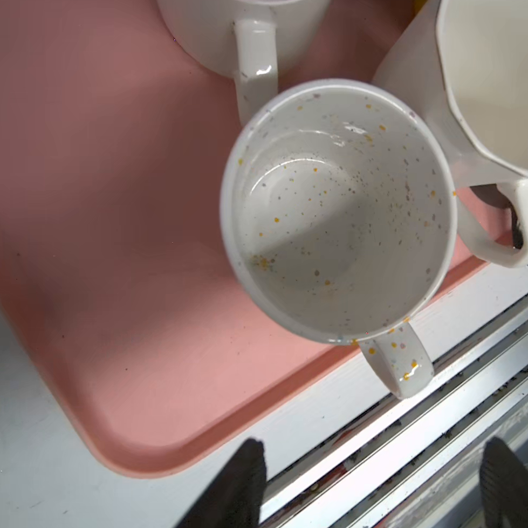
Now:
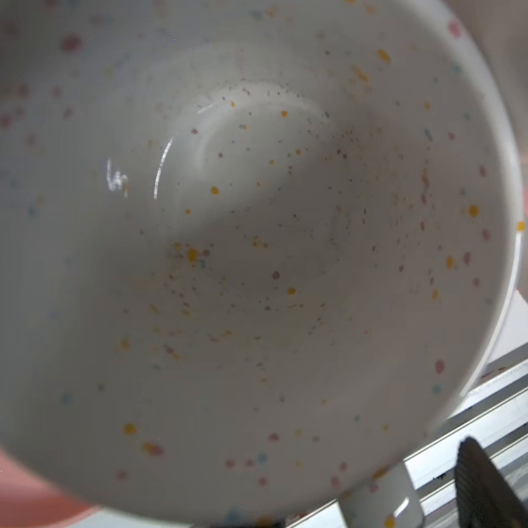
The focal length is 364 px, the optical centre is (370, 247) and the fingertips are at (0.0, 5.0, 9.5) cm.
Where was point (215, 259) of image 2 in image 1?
[278, 265]
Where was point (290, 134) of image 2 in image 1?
[319, 181]
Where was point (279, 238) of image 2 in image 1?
[317, 247]
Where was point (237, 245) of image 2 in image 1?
[291, 254]
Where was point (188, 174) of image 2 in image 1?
[260, 211]
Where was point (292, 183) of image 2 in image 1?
[323, 212]
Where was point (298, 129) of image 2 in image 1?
[324, 178]
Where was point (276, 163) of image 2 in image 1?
[312, 200]
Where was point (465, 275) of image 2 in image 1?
[434, 226]
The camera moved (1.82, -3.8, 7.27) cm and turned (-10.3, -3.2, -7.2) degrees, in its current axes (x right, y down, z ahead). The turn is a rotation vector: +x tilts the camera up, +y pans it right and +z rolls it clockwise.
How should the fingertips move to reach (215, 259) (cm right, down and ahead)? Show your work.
Match in image 1: (278, 265)
Lens distortion: small
Without the rotation = (278, 265) rotated by (10.3, 3.2, 7.2) degrees = (301, 189)
Shift in x = 301 − 215 = 86 px
Pixels from centre = 301 − 370 = -69 px
Depth = (focal length × move right − pixels from centre × move ahead) ÷ shift = (364 × 1.82 − (-69) × 7.27) ÷ 86 = (662.48 − (-501.63)) ÷ 86 = 1164.11 ÷ 86 = 13.5 cm
Right of the camera = (x − centre x) × depth ÷ focal length = (215 − 370) × 13.5 ÷ 364 = -5.7 cm
Down from the camera = (y − centre y) × depth ÷ focal length = (259 − 247) × 13.5 ÷ 364 = 0.4 cm
From the fingertips = (right, down, depth) − fingertips = (-5.7, 0.4, 13.5) − (0.0, 5.0, 9.5) = (-5.7, -4.6, 4.0) cm
Between the fingers? no
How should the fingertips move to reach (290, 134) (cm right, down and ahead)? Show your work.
Match in image 1: (319, 181)
Lens distortion: small
Without the rotation = (319, 181) rotated by (10.3, 3.2, 7.2) degrees = (351, 106)
Shift in x = 351 − 290 = 61 px
Pixels from centre = 351 − 370 = -19 px
Depth = (focal length × move right − pixels from centre × move ahead) ÷ shift = (364 × 1.82 − (-19) × 7.27) ÷ 61 = (662.48 − (-138.13)) ÷ 61 = 800.61 ÷ 61 = 13.1 cm
Right of the camera ≈ -2.9 cm
Down from the camera ≈ -3.8 cm
From the fingertips = (right, down, depth) − fingertips = (-2.9, -3.8, 13.1) − (0.0, 5.0, 9.5) = (-2.9, -8.8, 3.6) cm
Between the fingers? no
